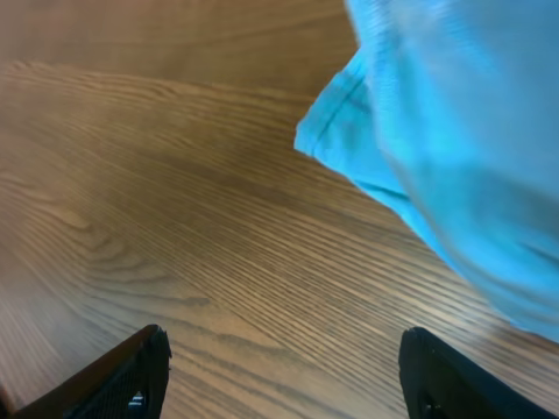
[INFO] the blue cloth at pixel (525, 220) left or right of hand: right
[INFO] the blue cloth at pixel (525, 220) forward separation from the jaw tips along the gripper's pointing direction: 0.083 m
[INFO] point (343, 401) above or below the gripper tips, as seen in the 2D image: below
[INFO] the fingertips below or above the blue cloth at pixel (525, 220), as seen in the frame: below
